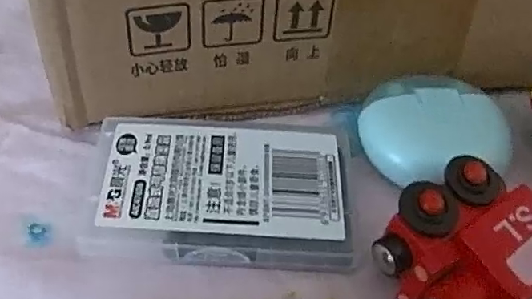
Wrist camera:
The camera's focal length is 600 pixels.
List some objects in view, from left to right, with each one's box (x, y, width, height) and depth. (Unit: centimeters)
1. clear plastic case: [77, 118, 284, 154]; 18.5 cm
2. light blue oval case: [357, 75, 156, 113]; 19.1 cm

